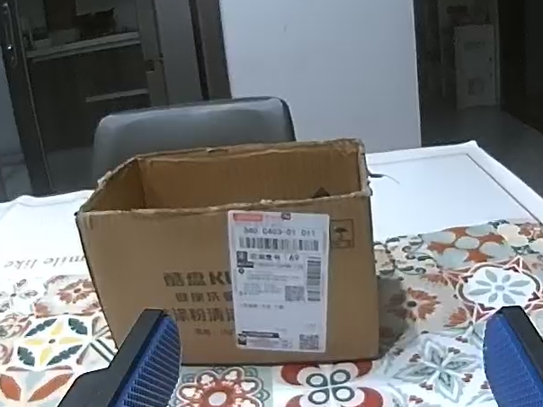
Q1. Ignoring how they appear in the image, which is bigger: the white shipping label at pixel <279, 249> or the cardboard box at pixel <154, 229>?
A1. cardboard box

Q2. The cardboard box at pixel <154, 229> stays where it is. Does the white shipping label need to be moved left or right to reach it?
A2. left

